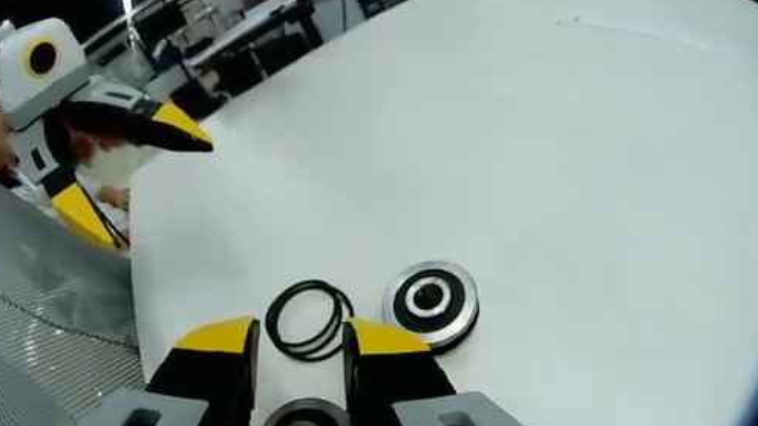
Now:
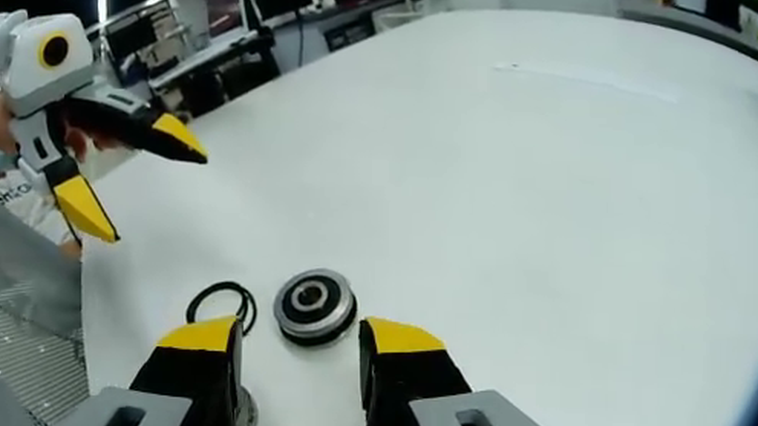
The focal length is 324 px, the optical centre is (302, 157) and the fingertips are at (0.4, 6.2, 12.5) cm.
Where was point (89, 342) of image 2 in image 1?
[145, 346]
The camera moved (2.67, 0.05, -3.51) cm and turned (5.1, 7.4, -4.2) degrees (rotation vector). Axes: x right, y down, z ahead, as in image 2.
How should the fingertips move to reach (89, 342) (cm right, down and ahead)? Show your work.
Match in image 1: (145, 346)
Lens distortion: too large to triangulate
Depth ≈ 17.7 cm
Right of the camera ≈ -16.2 cm
Down from the camera ≈ 14.1 cm
From the fingertips = (right, down, depth) - fingertips = (-16.2, 14.1, 17.7) - (0.4, 6.2, 12.5) = (-16.6, 7.9, 5.2) cm
Between the fingers? no
